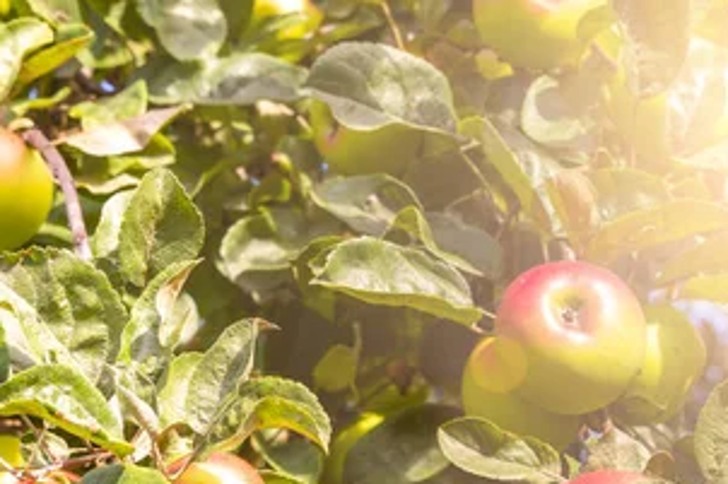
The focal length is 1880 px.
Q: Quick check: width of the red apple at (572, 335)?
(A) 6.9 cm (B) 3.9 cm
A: A
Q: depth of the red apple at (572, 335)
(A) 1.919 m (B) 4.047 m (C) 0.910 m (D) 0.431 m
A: C
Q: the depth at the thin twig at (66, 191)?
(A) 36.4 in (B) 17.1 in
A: A
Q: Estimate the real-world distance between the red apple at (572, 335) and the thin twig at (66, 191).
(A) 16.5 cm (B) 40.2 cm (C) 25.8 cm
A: C
